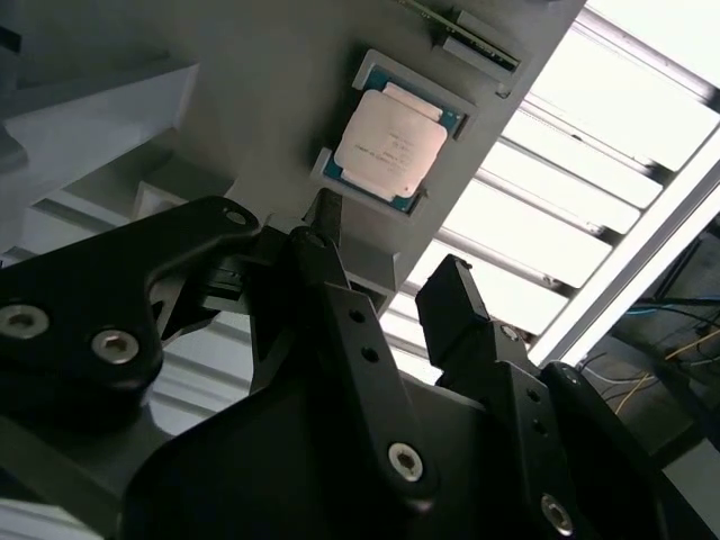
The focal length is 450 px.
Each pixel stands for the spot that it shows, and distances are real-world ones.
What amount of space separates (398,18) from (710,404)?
1.709m

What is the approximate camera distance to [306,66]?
0.203 m

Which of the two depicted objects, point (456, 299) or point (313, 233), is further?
point (456, 299)

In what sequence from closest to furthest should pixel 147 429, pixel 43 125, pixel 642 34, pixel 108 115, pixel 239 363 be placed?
1. pixel 147 429
2. pixel 43 125
3. pixel 108 115
4. pixel 642 34
5. pixel 239 363

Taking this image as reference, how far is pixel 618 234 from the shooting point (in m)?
0.249

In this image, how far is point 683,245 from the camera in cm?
24.7

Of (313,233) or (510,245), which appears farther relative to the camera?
(510,245)

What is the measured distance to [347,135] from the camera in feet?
0.665

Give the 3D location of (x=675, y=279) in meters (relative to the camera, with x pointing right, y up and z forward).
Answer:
(0.809, -0.030, 1.124)

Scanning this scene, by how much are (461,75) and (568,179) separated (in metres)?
0.082

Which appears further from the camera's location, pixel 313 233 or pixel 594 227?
pixel 594 227

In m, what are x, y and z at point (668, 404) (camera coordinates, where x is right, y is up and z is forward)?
(1.010, -0.445, 1.432)

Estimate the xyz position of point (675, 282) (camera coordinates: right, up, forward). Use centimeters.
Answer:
(85.5, -4.1, 118.7)

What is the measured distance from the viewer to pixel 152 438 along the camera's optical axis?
6.3 centimetres

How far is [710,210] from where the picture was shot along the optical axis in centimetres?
23.7

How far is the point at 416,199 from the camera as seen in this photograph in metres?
0.222

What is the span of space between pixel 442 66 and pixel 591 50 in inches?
2.74

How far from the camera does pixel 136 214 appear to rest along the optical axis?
198mm

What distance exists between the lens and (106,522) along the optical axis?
55 millimetres

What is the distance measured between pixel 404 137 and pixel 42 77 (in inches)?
6.80

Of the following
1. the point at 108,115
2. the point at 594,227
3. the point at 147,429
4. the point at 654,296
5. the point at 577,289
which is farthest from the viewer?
the point at 654,296

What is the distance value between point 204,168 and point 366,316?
17.1 cm
